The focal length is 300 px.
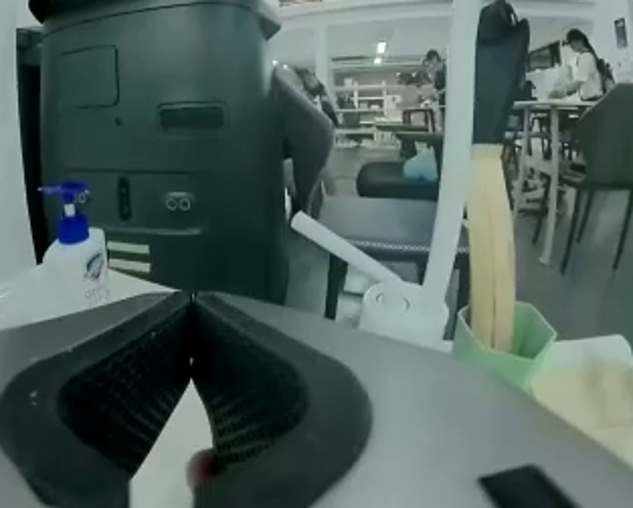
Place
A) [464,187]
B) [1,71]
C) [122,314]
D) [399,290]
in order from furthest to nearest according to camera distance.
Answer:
1. [1,71]
2. [399,290]
3. [464,187]
4. [122,314]

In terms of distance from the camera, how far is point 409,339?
216 millimetres

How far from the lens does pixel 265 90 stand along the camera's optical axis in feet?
1.773

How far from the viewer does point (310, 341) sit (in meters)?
0.086

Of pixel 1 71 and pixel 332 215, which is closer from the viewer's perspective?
pixel 1 71

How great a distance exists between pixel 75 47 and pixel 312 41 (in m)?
5.618

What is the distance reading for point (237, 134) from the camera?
19.94 inches

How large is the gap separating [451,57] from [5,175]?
0.738 m

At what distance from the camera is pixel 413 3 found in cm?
425.6

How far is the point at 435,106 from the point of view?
413.6 centimetres

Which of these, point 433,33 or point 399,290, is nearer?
point 399,290

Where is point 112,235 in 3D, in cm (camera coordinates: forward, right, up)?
(54.3, -40.8, 1.3)

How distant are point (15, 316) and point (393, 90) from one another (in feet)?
17.426

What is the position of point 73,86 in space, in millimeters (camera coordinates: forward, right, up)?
(405, -466, 310)

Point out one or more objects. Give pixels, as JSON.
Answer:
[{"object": "pale flat stick", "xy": [492, 233]}]

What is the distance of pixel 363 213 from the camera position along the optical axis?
0.909 m

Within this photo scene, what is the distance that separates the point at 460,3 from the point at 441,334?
0.645 feet

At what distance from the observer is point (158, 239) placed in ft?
1.811
